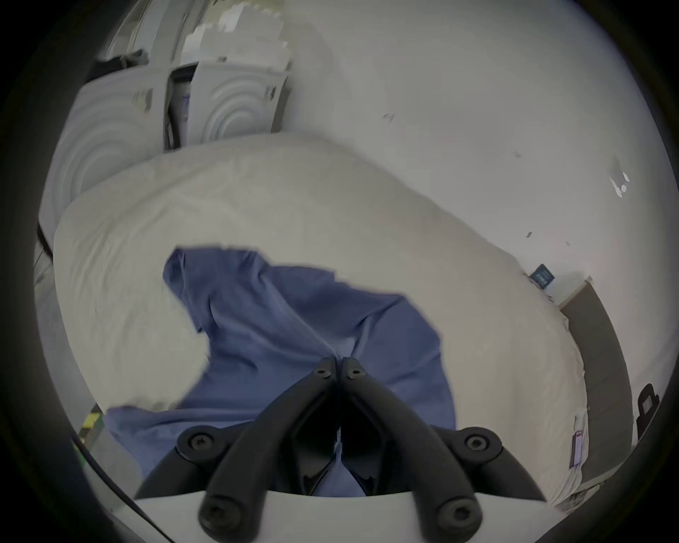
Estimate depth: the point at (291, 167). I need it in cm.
56.6 centimetres
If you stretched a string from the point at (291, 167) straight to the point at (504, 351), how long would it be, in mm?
807 millimetres
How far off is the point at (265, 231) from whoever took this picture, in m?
0.353 metres
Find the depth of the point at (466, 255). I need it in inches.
24.5 inches
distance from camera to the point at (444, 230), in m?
0.682 metres
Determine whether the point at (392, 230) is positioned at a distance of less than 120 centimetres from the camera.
yes
